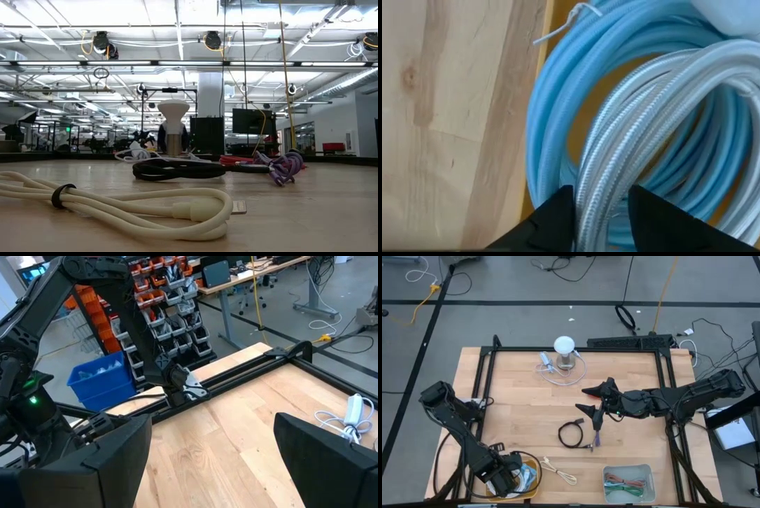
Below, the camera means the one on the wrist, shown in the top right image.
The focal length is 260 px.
The off-center distance of the yellow bowl at (549, 24) from the gripper centerline is 1.0 inches to the left.
Moving straight along its axis, the tool tip reaches the level of the yellow bowl at (549, 24) after 3.1 inches.
To point straight at the yellow bowl at (549, 24), the robot's hand shifts in its camera picture up.
